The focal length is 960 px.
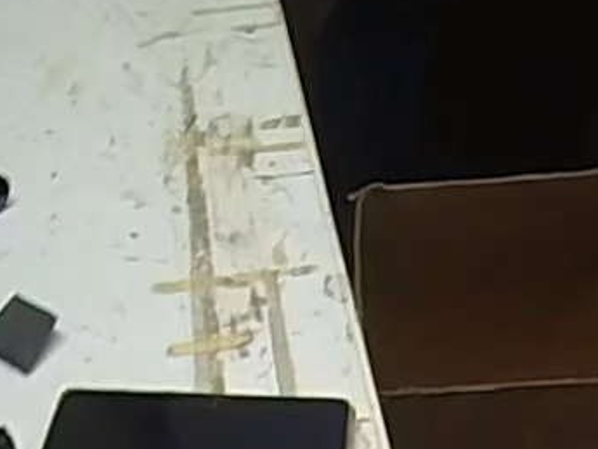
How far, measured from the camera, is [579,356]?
1377 millimetres

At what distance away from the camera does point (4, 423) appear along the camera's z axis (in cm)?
54.3

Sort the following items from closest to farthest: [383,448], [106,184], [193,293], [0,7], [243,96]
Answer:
[383,448], [193,293], [106,184], [243,96], [0,7]

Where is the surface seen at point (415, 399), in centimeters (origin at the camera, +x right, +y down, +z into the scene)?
(11.4, 17.1, 94.3)

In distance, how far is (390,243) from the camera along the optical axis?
46.66 inches

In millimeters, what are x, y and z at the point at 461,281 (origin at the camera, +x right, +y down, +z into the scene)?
(214, 75, 1262)

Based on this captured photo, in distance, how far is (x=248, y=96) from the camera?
2.516 feet

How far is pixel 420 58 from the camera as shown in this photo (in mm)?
1265

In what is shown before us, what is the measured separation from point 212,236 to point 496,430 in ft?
1.510

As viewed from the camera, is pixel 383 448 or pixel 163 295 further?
pixel 163 295

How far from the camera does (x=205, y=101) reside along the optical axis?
2.522ft

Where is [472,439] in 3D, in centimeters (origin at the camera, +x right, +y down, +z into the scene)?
(17.6, 21.8, 97.8)

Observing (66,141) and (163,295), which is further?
(66,141)

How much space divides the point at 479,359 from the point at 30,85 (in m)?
0.793

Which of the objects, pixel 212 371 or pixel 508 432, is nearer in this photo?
pixel 212 371

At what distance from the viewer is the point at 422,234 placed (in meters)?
1.194

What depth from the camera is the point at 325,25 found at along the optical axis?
1148 millimetres

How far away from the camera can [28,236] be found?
0.652 meters

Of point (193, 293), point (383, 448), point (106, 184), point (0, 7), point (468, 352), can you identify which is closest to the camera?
point (383, 448)

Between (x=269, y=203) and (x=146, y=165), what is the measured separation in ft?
0.342

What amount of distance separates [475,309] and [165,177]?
70.5cm

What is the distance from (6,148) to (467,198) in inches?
23.43

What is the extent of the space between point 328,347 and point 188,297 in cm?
9.7
